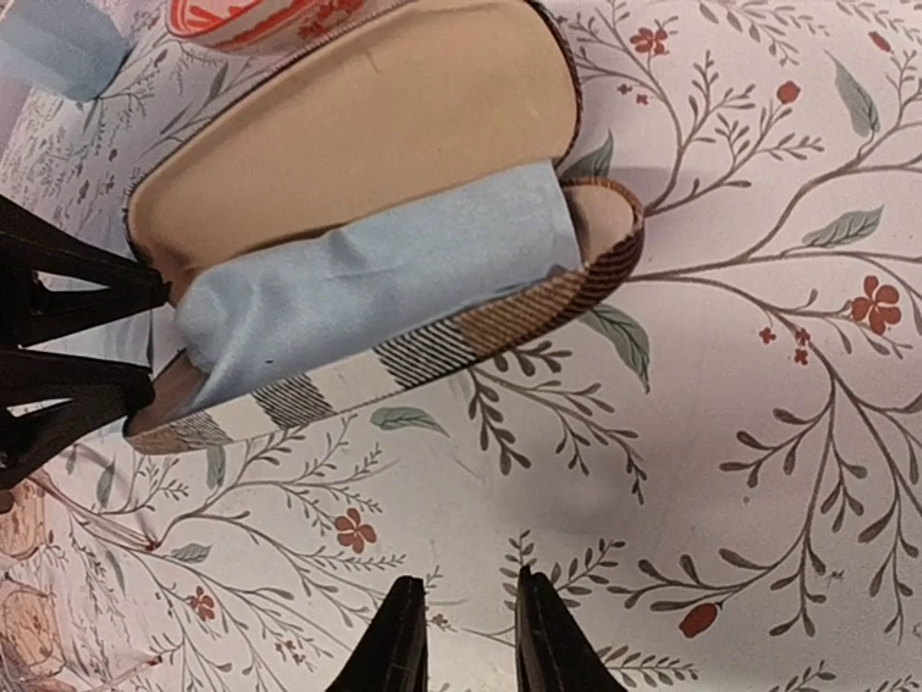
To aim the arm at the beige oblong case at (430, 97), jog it 10 millimeters to the left and 96 millimeters up.
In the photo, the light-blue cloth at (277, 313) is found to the left of the gripper.
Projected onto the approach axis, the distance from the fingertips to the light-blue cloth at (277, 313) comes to 63 millimeters.
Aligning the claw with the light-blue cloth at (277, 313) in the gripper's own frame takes 54 millimeters to the left and 38 millimeters up.
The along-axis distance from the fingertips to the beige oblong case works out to 79 millimeters.
